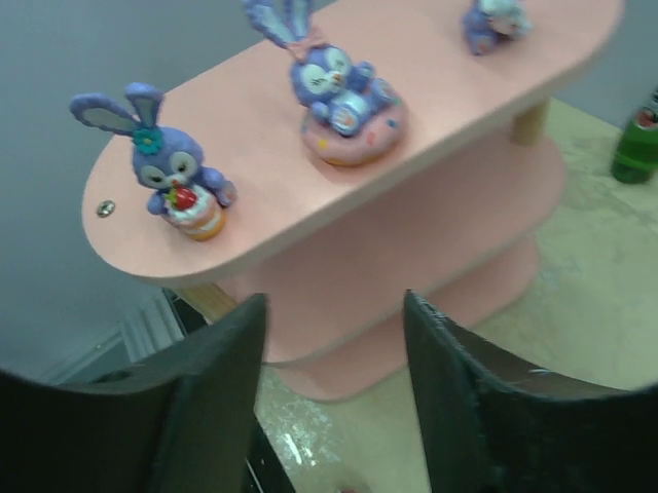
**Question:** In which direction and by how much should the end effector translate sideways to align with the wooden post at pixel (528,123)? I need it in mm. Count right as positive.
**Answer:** 190

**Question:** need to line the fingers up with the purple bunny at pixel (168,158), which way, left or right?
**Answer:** left

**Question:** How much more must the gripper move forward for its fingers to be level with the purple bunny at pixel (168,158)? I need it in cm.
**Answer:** 8.5

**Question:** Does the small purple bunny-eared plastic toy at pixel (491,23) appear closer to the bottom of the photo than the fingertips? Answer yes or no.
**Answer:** No.

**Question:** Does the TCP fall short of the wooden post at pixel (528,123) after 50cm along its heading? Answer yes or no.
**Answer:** No.

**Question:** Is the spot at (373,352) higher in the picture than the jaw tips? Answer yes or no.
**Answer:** No.

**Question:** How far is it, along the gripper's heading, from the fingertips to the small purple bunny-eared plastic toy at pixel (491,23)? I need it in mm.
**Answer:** 175

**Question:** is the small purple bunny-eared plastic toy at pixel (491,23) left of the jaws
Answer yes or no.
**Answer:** No.

